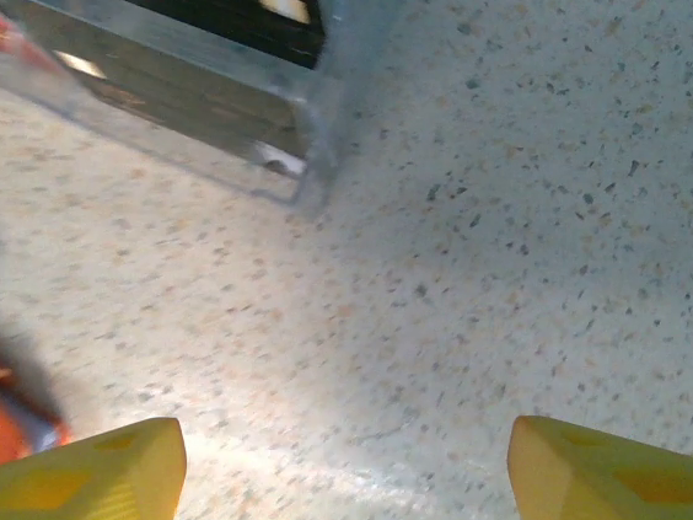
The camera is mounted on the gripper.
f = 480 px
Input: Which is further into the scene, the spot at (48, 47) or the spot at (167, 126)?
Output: The spot at (167, 126).
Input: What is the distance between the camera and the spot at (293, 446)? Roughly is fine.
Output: Approximately 17 cm.
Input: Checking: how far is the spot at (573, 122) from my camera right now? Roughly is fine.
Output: Approximately 15 cm.
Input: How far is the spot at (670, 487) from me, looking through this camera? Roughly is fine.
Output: Approximately 7 cm.
